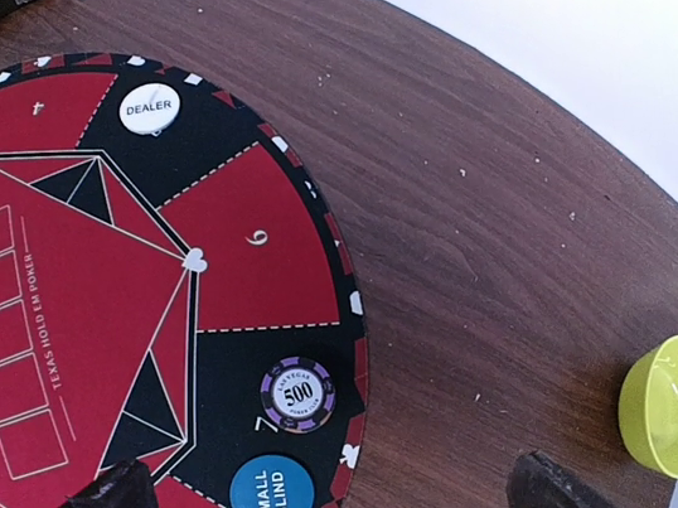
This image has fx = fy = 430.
Question: Where would you grab the yellow bowl at <668, 398>, its left or right side, to pull it in toward the middle of the image?
Answer: Left

Question: Would a gripper nudging the yellow bowl at <668, 398> straight to the image's closest side edge push it left or right?
Answer: Right

